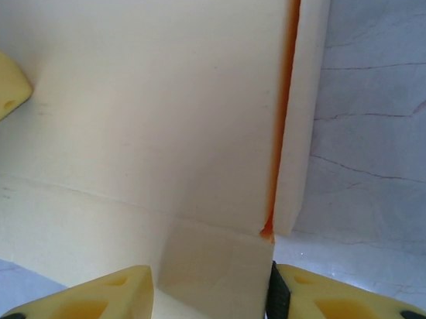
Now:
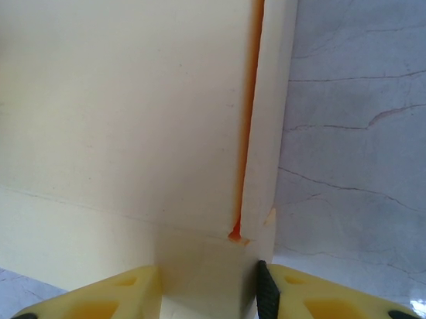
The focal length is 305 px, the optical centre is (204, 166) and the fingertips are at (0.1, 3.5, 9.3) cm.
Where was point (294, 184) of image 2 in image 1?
[333, 173]
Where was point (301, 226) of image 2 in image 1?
[340, 216]
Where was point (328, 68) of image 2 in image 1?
[371, 55]
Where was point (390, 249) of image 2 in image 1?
out of view
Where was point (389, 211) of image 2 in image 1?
out of view
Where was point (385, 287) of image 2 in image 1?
out of view
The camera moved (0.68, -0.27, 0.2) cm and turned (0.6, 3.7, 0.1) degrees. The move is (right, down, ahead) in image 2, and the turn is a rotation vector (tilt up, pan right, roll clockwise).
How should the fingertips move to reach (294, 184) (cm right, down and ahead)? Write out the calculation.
In image 1: (333, 173)
Lens distortion: small
Corrected for the turn = (333, 173) rotated by (-0.6, -3.7, -0.1) degrees = (310, 176)
Disparity in x = 310 - 294 = 16 px
Pixels from centre = 310 - 204 = 106 px
Depth = (focal length · move right - pixels from centre · move ahead) / disparity = (305 · 0.68 - 106 · 0.2) / 16 = (207.4 - 21.2) / 16 = 186.2 / 16 = 11.6 cm
Right of the camera = (x - centre x) · depth / focal length = (294 - 204) · 11.6 / 305 = 3.4 cm
Down from the camera = (y - centre y) · depth / focal length = (184 - 166) · 11.6 / 305 = 0.7 cm
Offset = (right, down, depth) - fingertips = (3.4, 0.7, 11.6) - (0.1, 3.5, 9.3) = (3.3, -2.8, 2.3) cm
Would the fingertips close on that exact spot? no
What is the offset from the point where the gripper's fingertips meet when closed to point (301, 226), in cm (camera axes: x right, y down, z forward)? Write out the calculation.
In image 1: (340, 216)
Lens distortion: small
Corrected for the turn = (340, 216) rotated by (-0.6, -3.7, -0.1) degrees = (317, 218)
Disparity in x = 317 - 301 = 16 px
Pixels from centre = 317 - 204 = 113 px
Depth = (focal length · move right - pixels from centre · move ahead) / disparity = (305 · 0.68 - 113 · 0.2) / 16 = (207.4 - 22.6) / 16 = 184.8 / 16 = 11.6 cm
Right of the camera = (x - centre x) · depth / focal length = (301 - 204) · 11.6 / 305 = 3.7 cm
Down from the camera = (y - centre y) · depth / focal length = (226 - 166) · 11.6 / 305 = 2.3 cm
Offset = (right, down, depth) - fingertips = (3.7, 2.3, 11.6) - (0.1, 3.5, 9.3) = (3.6, -1.2, 2.3) cm
Would the fingertips close on that exact spot? no
